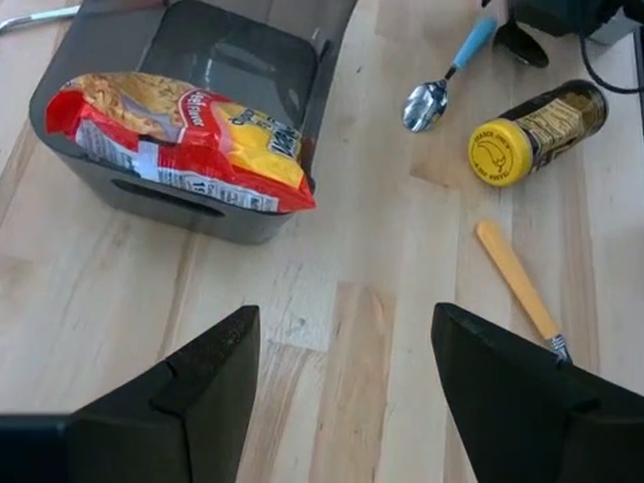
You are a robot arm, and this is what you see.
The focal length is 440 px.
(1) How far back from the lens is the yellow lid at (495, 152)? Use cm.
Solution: 32.3 centimetres
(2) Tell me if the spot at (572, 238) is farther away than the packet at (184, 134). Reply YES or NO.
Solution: YES
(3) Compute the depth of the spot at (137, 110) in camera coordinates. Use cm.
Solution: 18.2 centimetres
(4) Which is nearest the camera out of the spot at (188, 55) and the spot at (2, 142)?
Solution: the spot at (2, 142)
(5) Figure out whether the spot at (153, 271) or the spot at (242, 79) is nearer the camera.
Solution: the spot at (153, 271)
